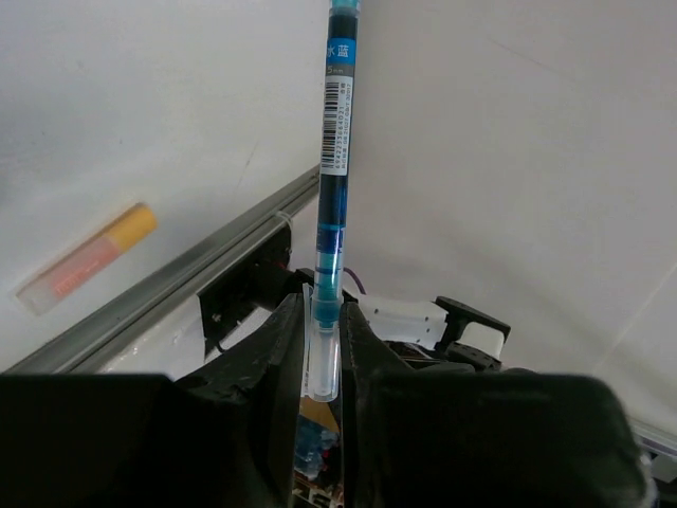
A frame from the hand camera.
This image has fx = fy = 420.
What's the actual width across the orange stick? 1.0 inches
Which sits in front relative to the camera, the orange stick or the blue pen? the blue pen
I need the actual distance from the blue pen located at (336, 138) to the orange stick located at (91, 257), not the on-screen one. 10.8 inches
